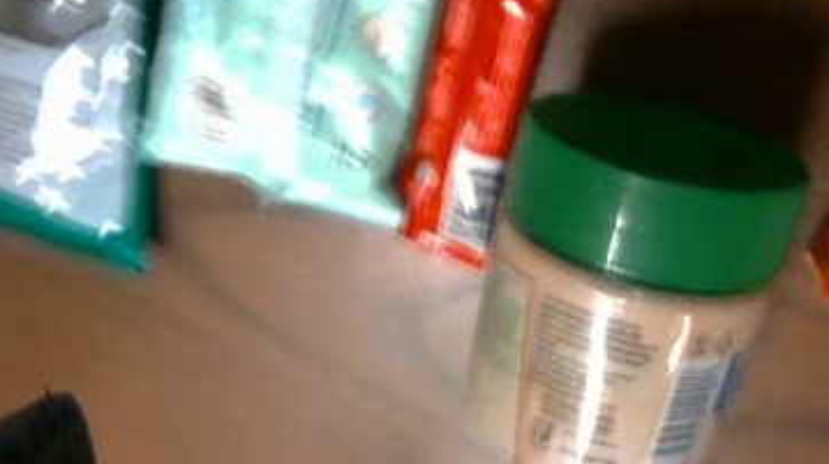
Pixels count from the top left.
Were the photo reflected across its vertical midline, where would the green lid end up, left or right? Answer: left
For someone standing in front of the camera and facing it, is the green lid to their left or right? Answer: left
